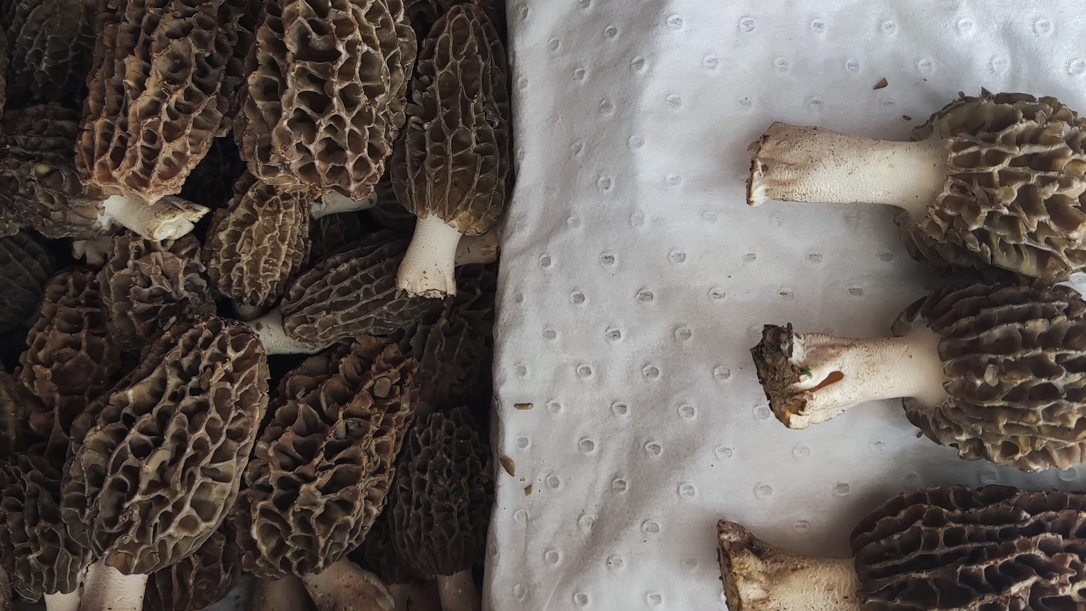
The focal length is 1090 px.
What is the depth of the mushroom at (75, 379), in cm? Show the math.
Edge pixels: (97, 282), (34, 450)
True size ~ 5.7 cm
Size in pixels = sqrt((97 - 34)**2 + (450 - 282)**2) = 179 px
Depth = focal length * true size / size in pixels = 1090 * 5.7 / 179 = 34.7 cm
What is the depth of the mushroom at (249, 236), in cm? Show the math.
Edge pixels: (303, 193), (230, 298)
True size ~ 3.9 cm
Size in pixels = sqrt((303 - 230)**2 + (298 - 193)**2) = 128 px
Depth = focal length * true size / size in pixels = 1090 * 3.9 / 128 = 33.2 cm
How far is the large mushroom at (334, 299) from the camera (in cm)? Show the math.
Edge pixels: (251, 325), (403, 255)
True size ~ 5.5 cm
Size in pixels = sqrt((403 - 251)**2 + (325 - 255)**2) = 167 px
Depth = focal length * true size / size in pixels = 1090 * 5.5 / 167 = 35.9 cm
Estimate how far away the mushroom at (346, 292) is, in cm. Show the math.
Edge pixels: (252, 324), (404, 254)
True size ~ 5.5 cm
Size in pixels = sqrt((404 - 252)**2 + (324 - 254)**2) = 167 px
Depth = focal length * true size / size in pixels = 1090 * 5.5 / 167 = 35.9 cm
